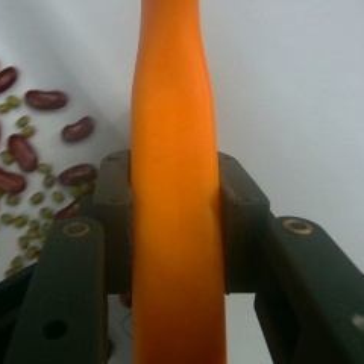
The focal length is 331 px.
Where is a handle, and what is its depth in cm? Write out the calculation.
Location: (173, 114)
Endpoints: (132, 183), (218, 180)
Apparent size = sqrt((218 - 132)^2 + (183 - 180)^2) = 86 px
Physical size: about 2.1 cm
Distance from the camera = focal length * physical size / apparent size = 331 * 2.1 / 86 = 8.1 cm
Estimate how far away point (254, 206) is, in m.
0.07
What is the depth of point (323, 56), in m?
0.19
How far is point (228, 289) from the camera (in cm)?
8.1
